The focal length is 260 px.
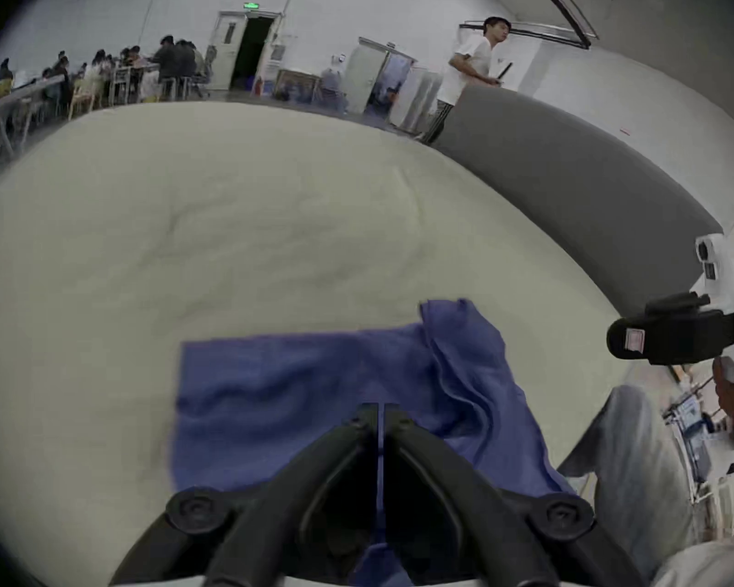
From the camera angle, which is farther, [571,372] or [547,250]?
[547,250]

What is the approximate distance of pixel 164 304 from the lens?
17.7 cm

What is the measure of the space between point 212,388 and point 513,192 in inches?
48.46

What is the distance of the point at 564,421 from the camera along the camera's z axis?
0.719 feet

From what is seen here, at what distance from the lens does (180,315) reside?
0.585 feet

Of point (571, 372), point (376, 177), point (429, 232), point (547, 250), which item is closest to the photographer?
point (571, 372)

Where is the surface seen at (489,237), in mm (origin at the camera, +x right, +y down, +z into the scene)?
(271, -125, 529)

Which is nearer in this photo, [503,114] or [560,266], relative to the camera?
[560,266]

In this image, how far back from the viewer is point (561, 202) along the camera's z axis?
77.9 centimetres

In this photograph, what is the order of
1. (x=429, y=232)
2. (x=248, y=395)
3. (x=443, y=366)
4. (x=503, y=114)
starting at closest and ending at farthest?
(x=248, y=395), (x=443, y=366), (x=429, y=232), (x=503, y=114)

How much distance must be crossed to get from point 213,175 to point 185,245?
18.8 cm

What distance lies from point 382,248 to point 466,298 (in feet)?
0.422

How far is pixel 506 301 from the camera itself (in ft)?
1.160

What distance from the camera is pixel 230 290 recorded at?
213mm

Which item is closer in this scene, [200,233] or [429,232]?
[200,233]

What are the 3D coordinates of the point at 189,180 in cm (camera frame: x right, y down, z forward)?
(-27.4, -17.0, 31.7)

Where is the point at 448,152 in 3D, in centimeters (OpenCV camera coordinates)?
(45.8, -82.1, 132.0)

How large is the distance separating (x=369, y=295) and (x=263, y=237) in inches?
5.43

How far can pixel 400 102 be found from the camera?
19.167ft

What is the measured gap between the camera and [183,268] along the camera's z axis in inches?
8.25

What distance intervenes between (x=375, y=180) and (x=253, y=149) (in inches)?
10.93

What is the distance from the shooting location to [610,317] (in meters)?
0.520

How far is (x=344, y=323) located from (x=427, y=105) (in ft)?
24.011
